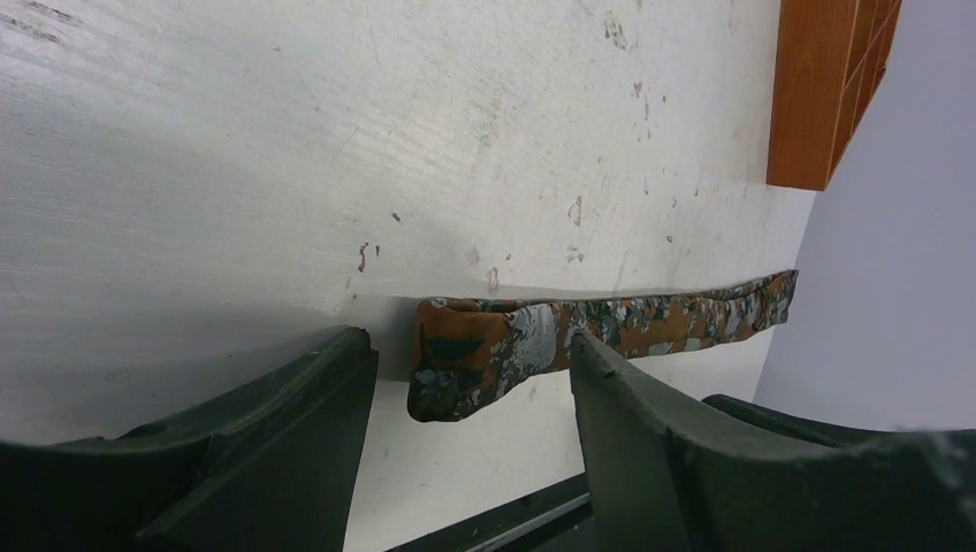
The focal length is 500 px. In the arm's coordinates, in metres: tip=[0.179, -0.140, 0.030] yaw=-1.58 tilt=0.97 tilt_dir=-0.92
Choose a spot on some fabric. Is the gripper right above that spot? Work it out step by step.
Fabric: at (489, 342)
Where the gripper would land: (462, 336)
Offset right in the image ~ 0.009 m
Offset up in the image ~ -0.005 m
Image right, in the arm's axes = (cos(yaw), sin(yaw)) = (cos(-1.58), sin(-1.58)) = (-0.009, -1.000)
Image up, in the arm's axes = (-sin(yaw), cos(yaw)) = (1.000, -0.009)
Move = offset right * image right + offset up * image up = 0.009 * (-0.009, -1.000) + (-0.005) * (1.000, -0.009) = (-0.005, -0.009) m
Target = tip + move = (0.179, -0.140) + (-0.005, -0.009) = (0.174, -0.149) m
Distance to move = sqrt((-0.005)**2 + (-0.009)**2) = 0.010 m
Lined up (within 0.02 m)? 0.010 < 0.02, so yes
